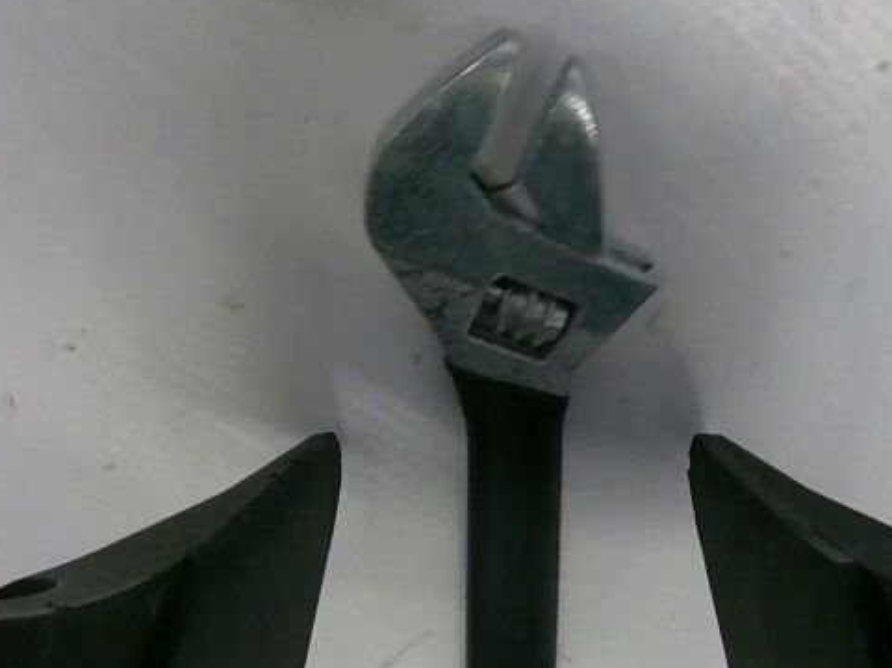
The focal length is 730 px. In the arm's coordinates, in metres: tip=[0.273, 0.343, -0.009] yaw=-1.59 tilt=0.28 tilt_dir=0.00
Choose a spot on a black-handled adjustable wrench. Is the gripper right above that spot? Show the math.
Black-handled adjustable wrench: at (509, 444)
Where the gripper would land: (511, 451)
Gap right in the picture: about 0.000 m
Gap up in the picture: about 0.003 m
Picture right, in the arm's axes = (cos(yaw), sin(yaw)) = (cos(-1.59), sin(-1.59)) = (-0.019, -1.000)
Picture up, in the arm's axes = (-sin(yaw), cos(yaw)) = (1.000, -0.019)
Move = gap right * picture right + gap up * picture up = 0.000 * (-0.019, -1.000) + 0.003 * (1.000, -0.019) = (0.003, 0.000) m
Target = tip + move = (0.273, 0.343) + (0.003, 0.000) = (0.276, 0.343) m
Distance to move = sqrt(0.003^2 + 0.000^2) = 0.003 m
Lined up (within 0.02 m)? 0.003 < 0.02, so yes
